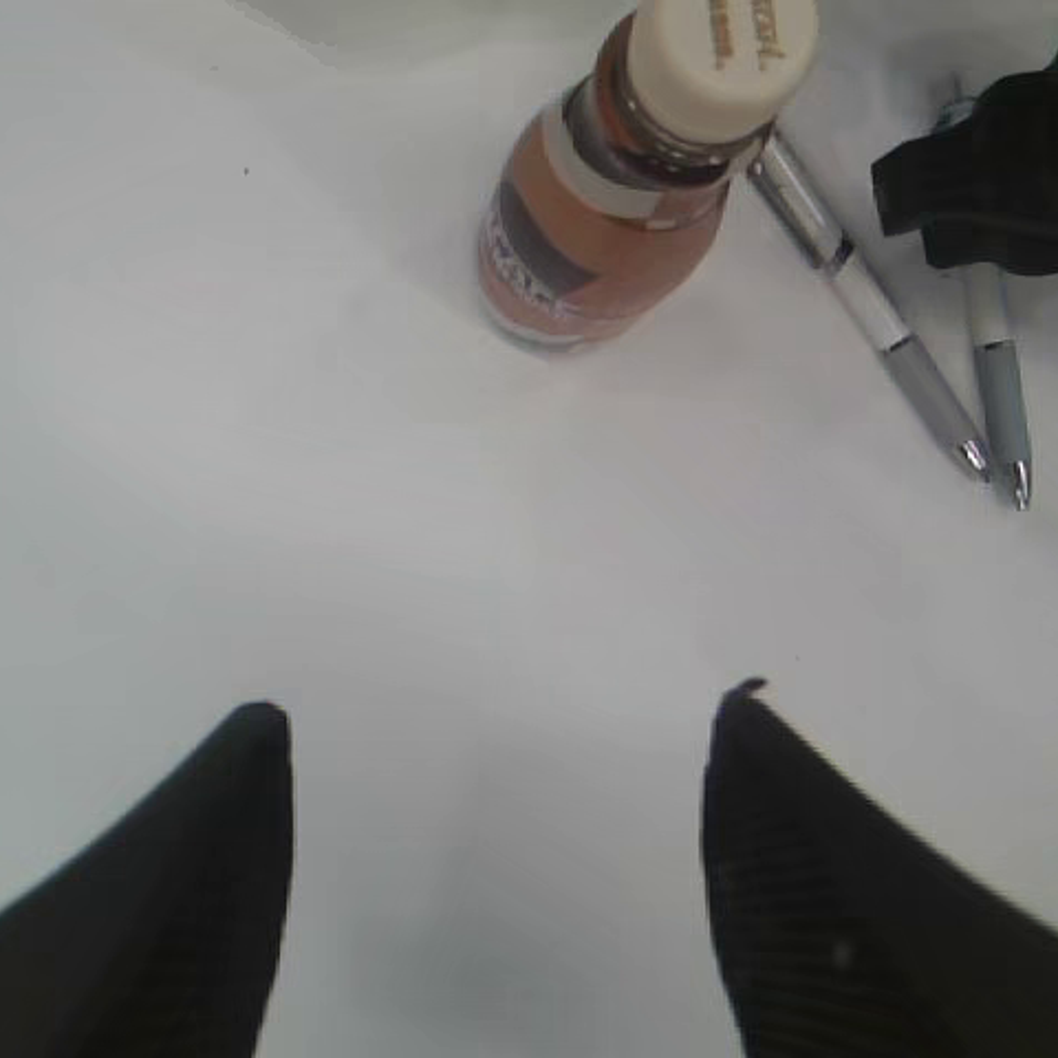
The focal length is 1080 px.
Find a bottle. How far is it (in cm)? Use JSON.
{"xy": [602, 219], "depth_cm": 24.8}
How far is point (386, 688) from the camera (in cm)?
34.3
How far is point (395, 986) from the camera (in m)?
0.340
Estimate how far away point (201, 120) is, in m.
0.345
